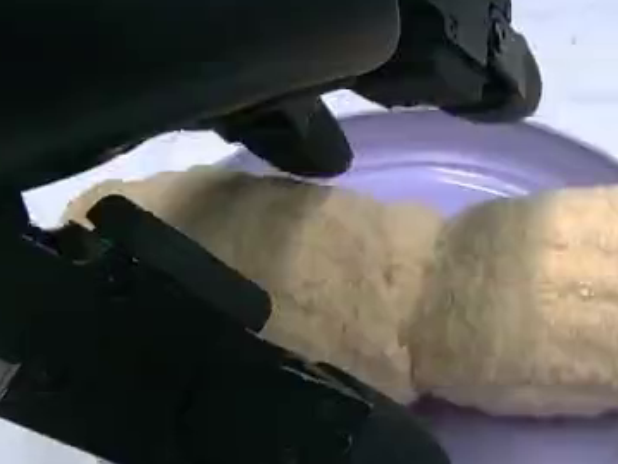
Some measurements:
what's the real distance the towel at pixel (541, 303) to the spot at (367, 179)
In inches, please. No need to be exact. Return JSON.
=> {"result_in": 5}
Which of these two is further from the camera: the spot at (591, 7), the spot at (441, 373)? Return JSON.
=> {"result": "spot at (591, 7)"}
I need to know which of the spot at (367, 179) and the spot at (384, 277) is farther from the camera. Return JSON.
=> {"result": "spot at (367, 179)"}
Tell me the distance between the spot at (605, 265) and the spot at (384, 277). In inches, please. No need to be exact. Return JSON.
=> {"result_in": 2}
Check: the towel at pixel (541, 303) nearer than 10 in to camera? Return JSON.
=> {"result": true}
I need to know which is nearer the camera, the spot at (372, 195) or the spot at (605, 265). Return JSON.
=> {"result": "spot at (605, 265)"}
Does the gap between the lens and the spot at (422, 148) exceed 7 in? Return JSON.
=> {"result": true}
